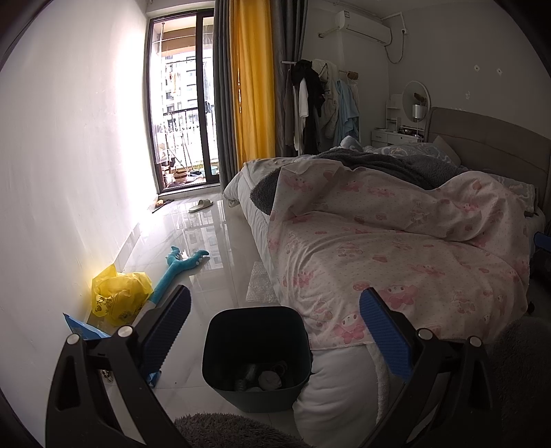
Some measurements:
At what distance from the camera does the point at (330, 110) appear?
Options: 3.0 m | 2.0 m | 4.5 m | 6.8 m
2.0 m
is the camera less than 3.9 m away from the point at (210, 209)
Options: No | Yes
Yes
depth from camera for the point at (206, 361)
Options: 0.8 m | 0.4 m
0.4 m
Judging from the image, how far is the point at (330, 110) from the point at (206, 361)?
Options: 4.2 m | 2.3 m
2.3 m
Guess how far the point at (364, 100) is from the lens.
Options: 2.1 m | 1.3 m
2.1 m
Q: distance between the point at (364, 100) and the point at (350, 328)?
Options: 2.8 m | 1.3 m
2.8 m
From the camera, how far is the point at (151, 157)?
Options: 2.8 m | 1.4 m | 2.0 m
2.0 m
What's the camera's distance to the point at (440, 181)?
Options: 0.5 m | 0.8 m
0.5 m
